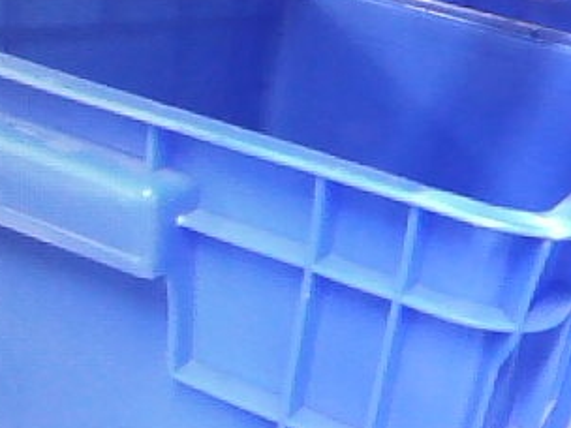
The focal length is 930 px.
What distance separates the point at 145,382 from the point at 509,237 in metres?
0.122

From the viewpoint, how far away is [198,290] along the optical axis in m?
0.262

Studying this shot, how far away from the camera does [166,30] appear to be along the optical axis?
22.67 inches

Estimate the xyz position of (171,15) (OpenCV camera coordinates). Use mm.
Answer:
(-66, -117, 577)

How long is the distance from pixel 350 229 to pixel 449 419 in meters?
0.056

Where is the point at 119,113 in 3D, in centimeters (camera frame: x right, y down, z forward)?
(-4.1, -2.5, 24.7)

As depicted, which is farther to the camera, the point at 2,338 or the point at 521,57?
the point at 521,57

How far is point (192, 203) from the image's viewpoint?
25.1 centimetres

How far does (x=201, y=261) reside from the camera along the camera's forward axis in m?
0.258

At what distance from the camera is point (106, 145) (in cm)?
25.9

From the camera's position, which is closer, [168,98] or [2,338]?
[2,338]

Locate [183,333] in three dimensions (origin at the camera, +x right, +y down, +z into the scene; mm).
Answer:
(-28, 34, 266)

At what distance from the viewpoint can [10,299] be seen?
11.75 inches

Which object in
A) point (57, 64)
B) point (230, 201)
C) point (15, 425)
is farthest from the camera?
point (57, 64)

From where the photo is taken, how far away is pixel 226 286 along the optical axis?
10.10 inches

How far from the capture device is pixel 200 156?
24.6 cm

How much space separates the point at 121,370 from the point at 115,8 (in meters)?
0.295

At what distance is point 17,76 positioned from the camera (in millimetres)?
263

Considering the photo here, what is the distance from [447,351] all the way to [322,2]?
0.480 metres

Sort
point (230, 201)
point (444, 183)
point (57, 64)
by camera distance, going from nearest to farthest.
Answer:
1. point (230, 201)
2. point (57, 64)
3. point (444, 183)

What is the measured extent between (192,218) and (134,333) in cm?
4.6

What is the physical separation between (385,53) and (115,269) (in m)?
0.433

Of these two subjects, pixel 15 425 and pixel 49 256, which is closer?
pixel 49 256
